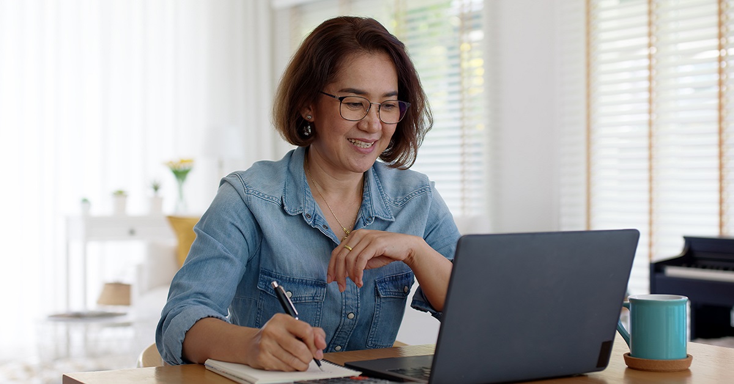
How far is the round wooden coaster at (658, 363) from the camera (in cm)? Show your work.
Edges: (624, 360), (691, 363)
True size ≈ 9.1 cm
Size in the image = sqrt((691 - 624)^2 + (363 - 360)^2) = 67 px
Focal length ≈ 770 px
Depth = focal length * true size / size in the image = 770 * 9.1 / 67 = 104.6 cm
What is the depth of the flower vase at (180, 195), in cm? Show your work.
Edges: (181, 179), (180, 215)
True size ≈ 21.5 cm
Size in the image = sqrt((181 - 180)^2 + (215 - 179)^2) = 36 px
Depth = focal length * true size / size in the image = 770 * 21.5 / 36 = 459.9 cm
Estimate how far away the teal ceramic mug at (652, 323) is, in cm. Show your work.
Edges: (616, 327), (687, 327)
True size ≈ 9.6 cm
Size in the image = 687 - 616 = 71 px
Depth = focal length * true size / size in the image = 770 * 9.6 / 71 = 104.1 cm
